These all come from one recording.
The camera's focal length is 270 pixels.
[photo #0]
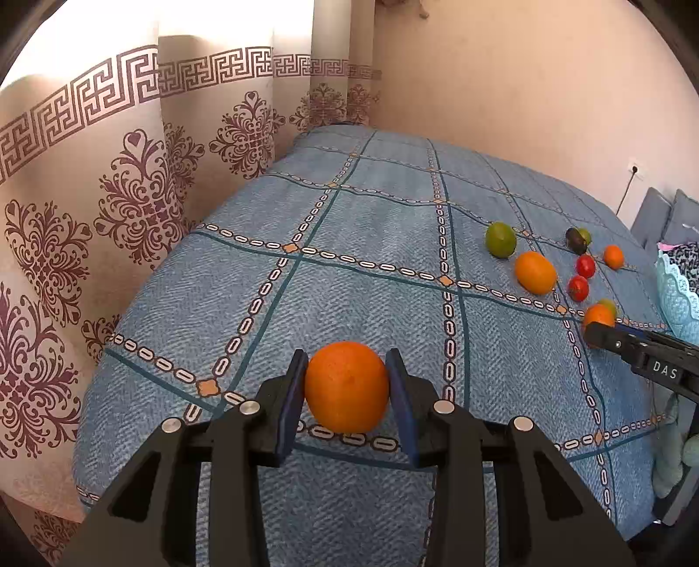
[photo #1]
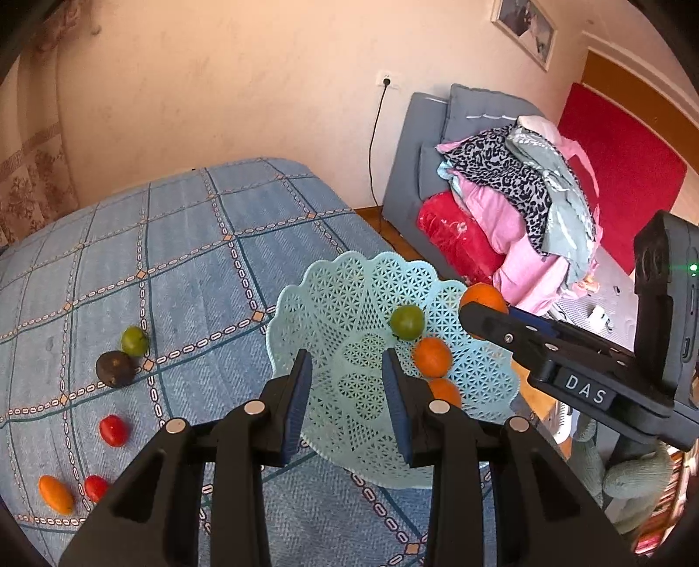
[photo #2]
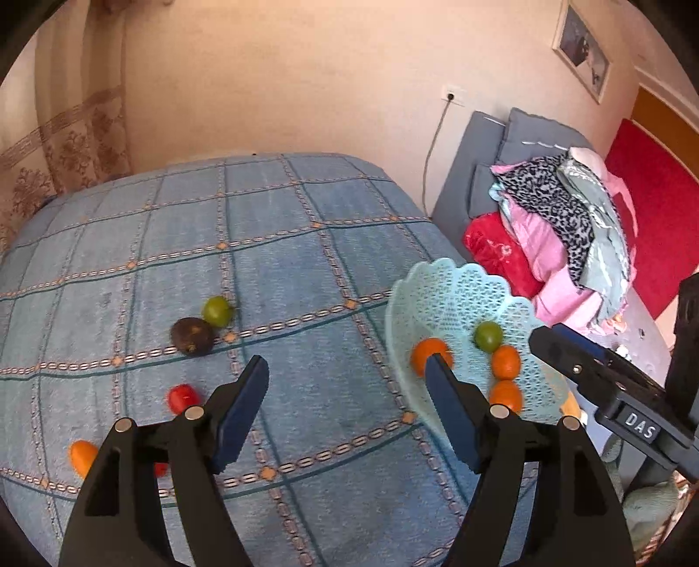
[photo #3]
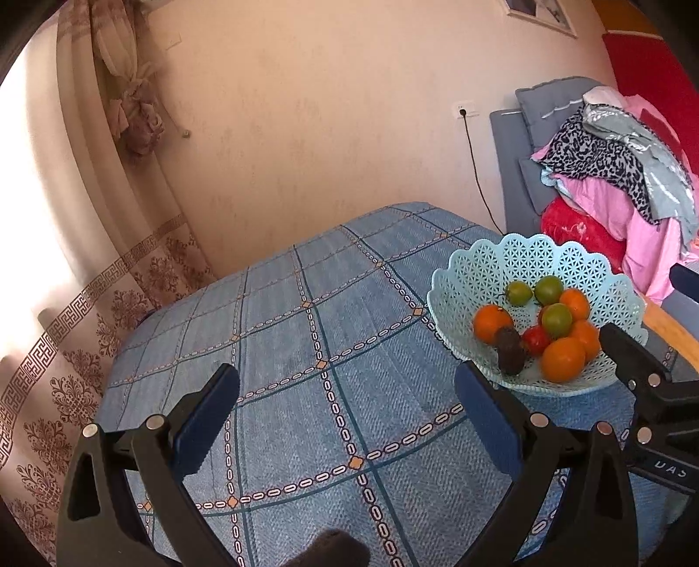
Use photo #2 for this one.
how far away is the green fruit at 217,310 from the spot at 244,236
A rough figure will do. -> 0.13 m.
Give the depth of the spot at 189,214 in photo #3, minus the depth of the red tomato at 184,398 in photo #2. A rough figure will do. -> 0.93 m.
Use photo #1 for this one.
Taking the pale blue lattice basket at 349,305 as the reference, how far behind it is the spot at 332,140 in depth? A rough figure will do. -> 0.96 m.
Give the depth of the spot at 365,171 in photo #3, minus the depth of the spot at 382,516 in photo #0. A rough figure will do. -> 1.12 m.
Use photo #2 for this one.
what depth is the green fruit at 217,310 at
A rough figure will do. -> 0.22 m.
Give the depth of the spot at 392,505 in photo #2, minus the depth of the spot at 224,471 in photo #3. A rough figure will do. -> -0.04 m.
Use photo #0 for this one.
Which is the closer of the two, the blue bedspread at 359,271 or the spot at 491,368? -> The spot at 491,368.
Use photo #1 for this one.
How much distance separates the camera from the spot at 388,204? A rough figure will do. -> 1.69 m.
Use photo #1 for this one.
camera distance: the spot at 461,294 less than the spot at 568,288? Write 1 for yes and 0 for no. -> 1
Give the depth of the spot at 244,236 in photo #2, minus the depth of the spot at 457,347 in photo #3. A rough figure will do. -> 0.15 m.
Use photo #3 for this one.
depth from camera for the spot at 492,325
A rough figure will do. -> 0.20 m.
